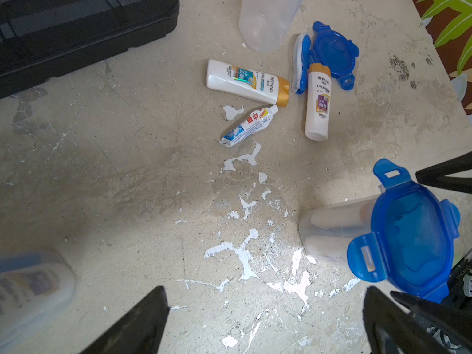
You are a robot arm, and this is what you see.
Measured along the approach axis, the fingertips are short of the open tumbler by 29.1 centimeters.
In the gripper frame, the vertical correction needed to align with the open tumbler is 14.5 centimeters up.
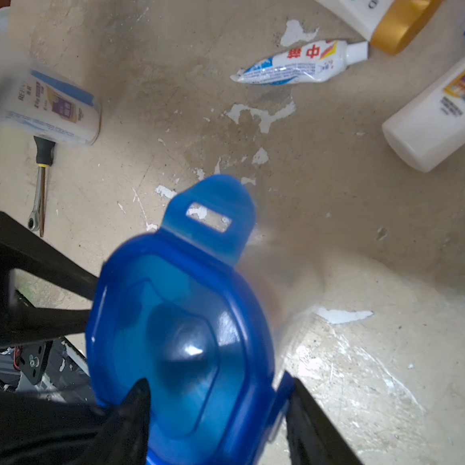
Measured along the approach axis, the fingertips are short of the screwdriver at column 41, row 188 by 32.9 centimeters.
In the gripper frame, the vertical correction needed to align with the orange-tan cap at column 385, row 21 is 12.8 centimeters up.
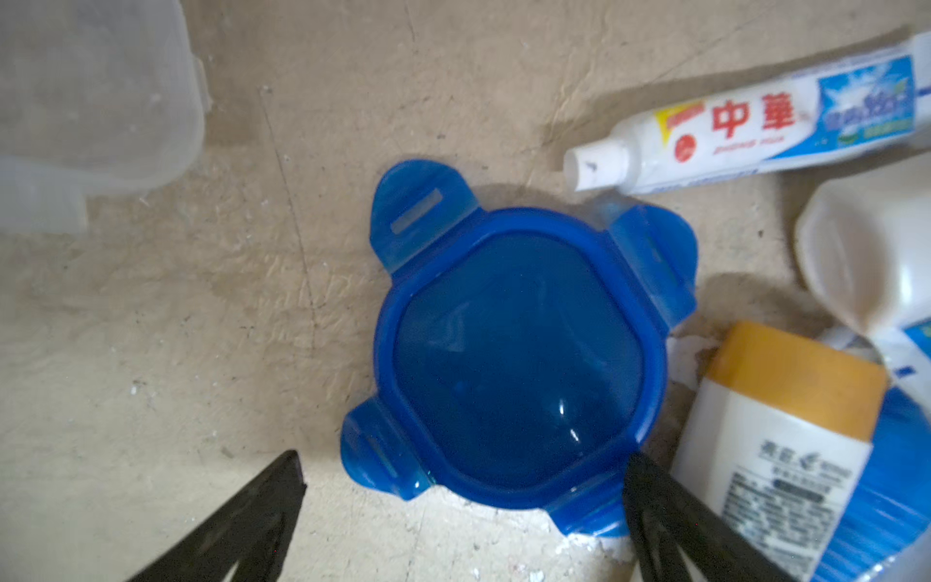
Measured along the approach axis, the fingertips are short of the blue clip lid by 1.7 centimeters.
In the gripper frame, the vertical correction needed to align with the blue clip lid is 2.4 centimeters up.
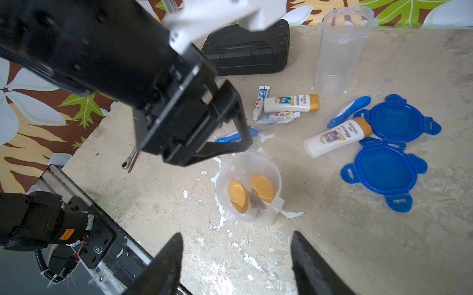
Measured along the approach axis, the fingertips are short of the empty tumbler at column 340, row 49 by 26.3 centimeters.
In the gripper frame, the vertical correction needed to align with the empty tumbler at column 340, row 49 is 10.1 centimeters up.
